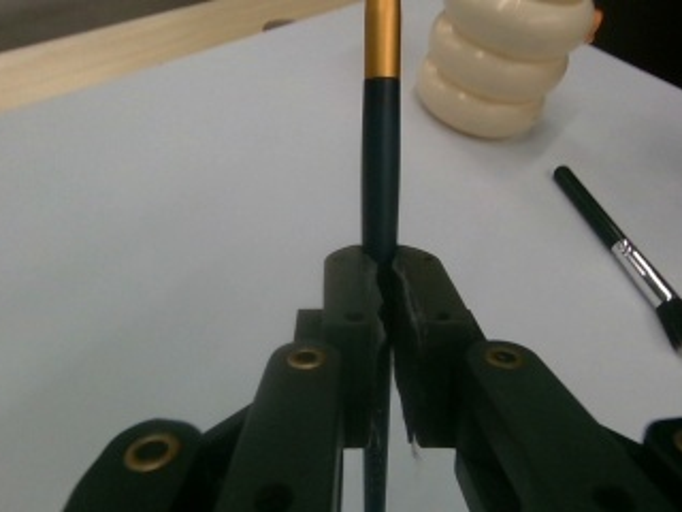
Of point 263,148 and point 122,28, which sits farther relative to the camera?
point 122,28

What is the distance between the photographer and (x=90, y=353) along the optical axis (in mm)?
200

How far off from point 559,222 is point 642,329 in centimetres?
8.3

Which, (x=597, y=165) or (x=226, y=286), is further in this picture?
(x=597, y=165)

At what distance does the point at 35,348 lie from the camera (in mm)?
197

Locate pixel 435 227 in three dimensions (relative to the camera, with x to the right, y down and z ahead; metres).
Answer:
(0.058, -0.018, 0.287)

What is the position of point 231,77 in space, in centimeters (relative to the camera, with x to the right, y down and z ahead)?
(-8.3, -13.5, 34.9)

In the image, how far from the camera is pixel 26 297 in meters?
0.211

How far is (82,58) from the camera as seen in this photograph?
14.29 inches

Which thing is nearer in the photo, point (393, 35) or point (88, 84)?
point (393, 35)

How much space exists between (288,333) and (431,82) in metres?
0.225

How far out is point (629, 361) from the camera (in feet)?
0.816

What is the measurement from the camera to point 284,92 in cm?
34.9

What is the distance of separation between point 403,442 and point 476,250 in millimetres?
128

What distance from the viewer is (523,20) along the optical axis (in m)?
0.282

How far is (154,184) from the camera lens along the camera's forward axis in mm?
268

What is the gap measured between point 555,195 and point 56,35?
1.669m

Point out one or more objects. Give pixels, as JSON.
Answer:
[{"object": "gold band", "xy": [380, 37]}]
